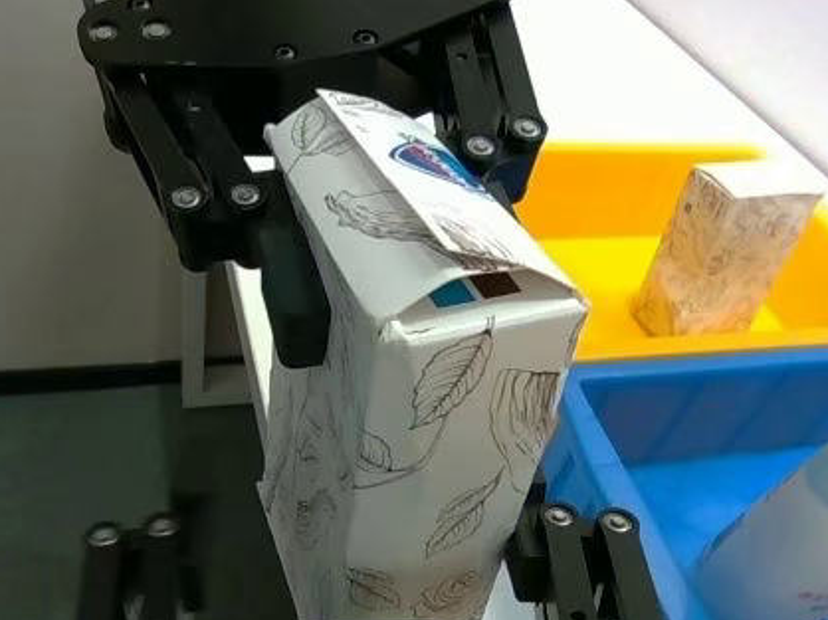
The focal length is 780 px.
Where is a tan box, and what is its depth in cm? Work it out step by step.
Position in the image: (739, 218)
Endpoints: (671, 224), (774, 278)
Apparent size = √((774 - 671)² + (278 - 224)²) = 116 px
True size ≈ 5.8 cm
Depth = focal length · true size / apparent size = 780 · 5.8 / 116 = 39.0 cm
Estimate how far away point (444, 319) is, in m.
0.101
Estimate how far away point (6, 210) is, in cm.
102.9
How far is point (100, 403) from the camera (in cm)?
126.2
